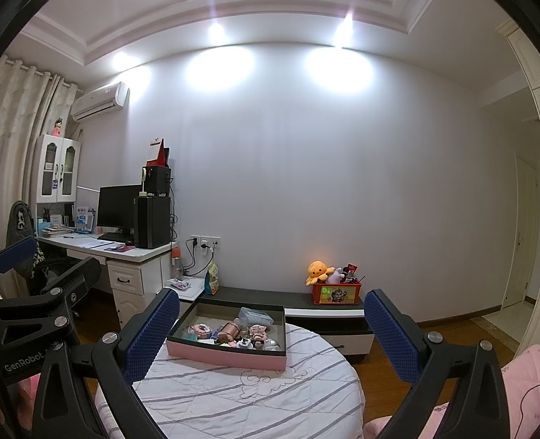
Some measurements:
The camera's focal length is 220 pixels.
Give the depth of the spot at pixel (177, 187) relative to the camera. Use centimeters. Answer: Relative to the camera, the spot at pixel (177, 187) sits at a depth of 162.2 centimeters.
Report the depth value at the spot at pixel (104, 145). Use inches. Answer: The distance from the camera to the spot at pixel (104, 145) is 65.8 inches.
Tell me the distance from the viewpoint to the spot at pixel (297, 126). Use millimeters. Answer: The depth of the spot at pixel (297, 126) is 1548 millimeters.
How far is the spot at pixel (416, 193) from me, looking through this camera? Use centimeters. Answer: The camera sees the spot at pixel (416, 193) at a depth of 150.9 centimeters.
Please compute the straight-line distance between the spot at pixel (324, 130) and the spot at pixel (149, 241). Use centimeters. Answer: Measured point to point, the spot at pixel (324, 130) and the spot at pixel (149, 241) are 147.7 centimeters apart.
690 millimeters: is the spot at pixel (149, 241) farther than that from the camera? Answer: yes
